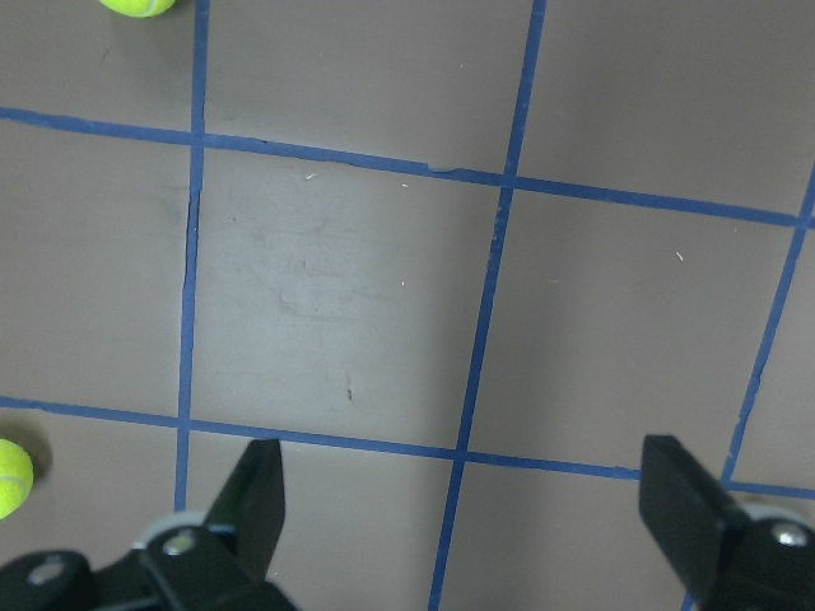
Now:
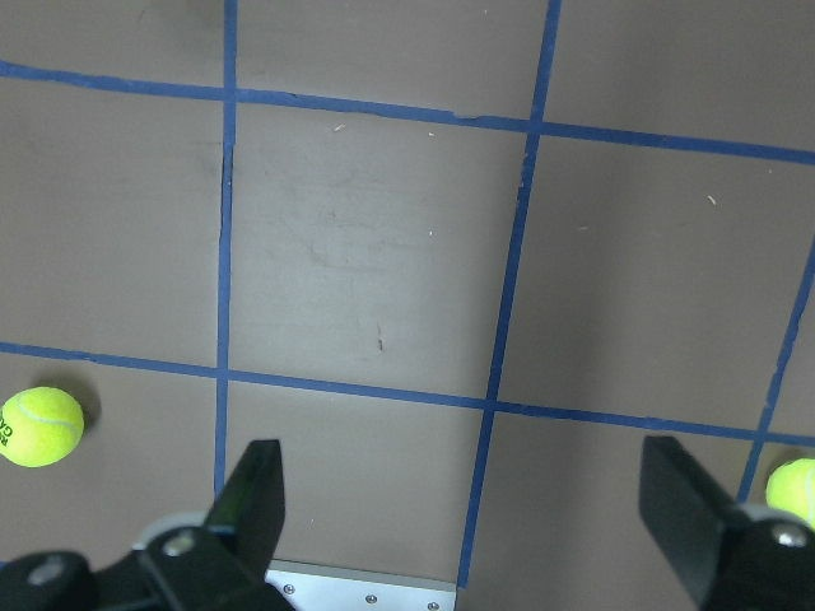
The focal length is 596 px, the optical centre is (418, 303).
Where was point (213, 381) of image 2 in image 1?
[173, 431]
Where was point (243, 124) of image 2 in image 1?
[211, 169]
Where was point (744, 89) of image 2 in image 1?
[711, 151]
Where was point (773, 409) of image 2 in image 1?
[736, 458]
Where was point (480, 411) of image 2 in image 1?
[450, 462]
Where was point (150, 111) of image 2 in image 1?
[113, 154]
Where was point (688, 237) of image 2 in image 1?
[656, 292]
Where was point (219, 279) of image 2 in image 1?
[182, 327]
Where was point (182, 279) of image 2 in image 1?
[143, 326]
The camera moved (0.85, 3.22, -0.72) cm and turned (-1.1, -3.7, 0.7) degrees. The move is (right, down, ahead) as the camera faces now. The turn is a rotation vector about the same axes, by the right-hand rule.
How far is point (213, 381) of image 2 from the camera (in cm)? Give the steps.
Match in image 1: (173, 431)
Lens distortion: small
With the camera's turn undone = (173, 431) rotated by (1.1, 3.7, -0.7) degrees = (219, 419)
Shift in y = 419 - 381 = 38 px
Pixels from centre = 419 - 303 = 116 px
Depth = (focal length * move down - pixels from centre * move ahead) / shift = (596 * 3.22 - 116 * (-0.72)) / 38 = (1919.12 - (-83.52)) / 38 = 2002.64 / 38 = 52.7 cm
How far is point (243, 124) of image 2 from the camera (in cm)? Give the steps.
Match in image 1: (211, 169)
Lens distortion: small
With the camera's turn undone = (211, 169) rotated by (1.1, 3.7, -0.7) degrees = (251, 162)
Shift in y = 162 - 124 = 38 px
Pixels from centre = 162 - 303 = -141 px
Depth = (focal length * move down - pixels from centre * move ahead) / shift = (596 * 3.22 - (-141) * (-0.72)) / 38 = (1919.12 - 101.52) / 38 = 1817.6 / 38 = 47.8 cm
